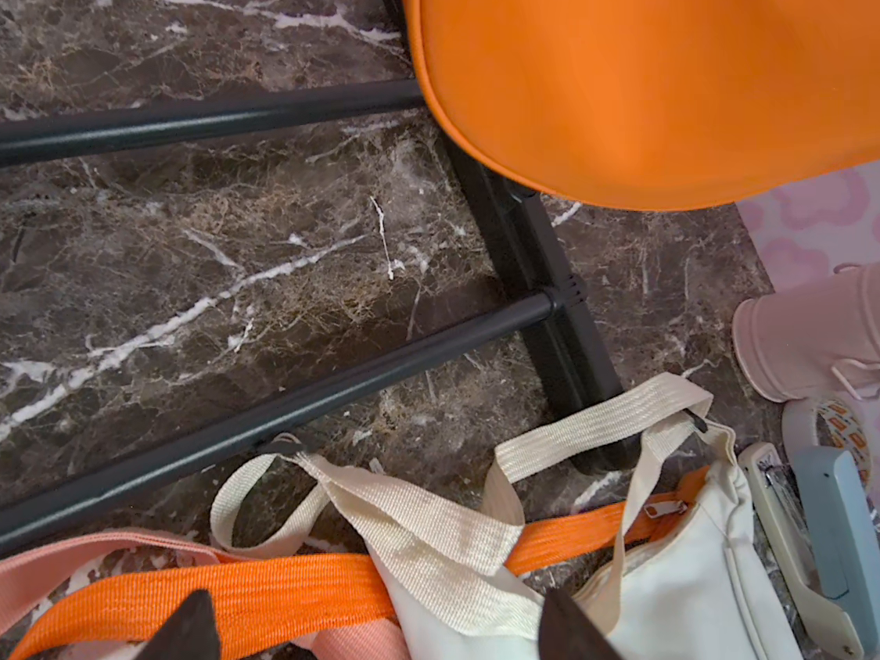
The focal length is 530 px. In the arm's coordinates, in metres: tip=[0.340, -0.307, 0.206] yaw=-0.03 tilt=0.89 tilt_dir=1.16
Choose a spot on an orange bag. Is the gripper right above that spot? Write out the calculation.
Orange bag: pixel (738, 12)
Spot straight below the gripper: (219, 554)
Offset right in the picture: about 0.115 m
Offset up in the picture: about 0.160 m
Picture right, in the arm's axes = (cos(yaw), sin(yaw)) = (cos(-0.03), sin(-0.03)) = (1.000, -0.030)
Picture up, in the arm's axes = (-sin(yaw), cos(yaw)) = (0.030, 1.000)
Move = offset right * picture right + offset up * picture up = 0.115 * (1.000, -0.030) + 0.160 * (0.030, 1.000) = (0.120, 0.157) m
Goal = tip + move = (0.340, -0.307) + (0.120, 0.157) = (0.460, -0.150) m
Length of the move = sqrt(0.120^2 + 0.157^2) = 0.198 m
Lined up (within 0.02 m)? 0.198 >= 0.02, so no
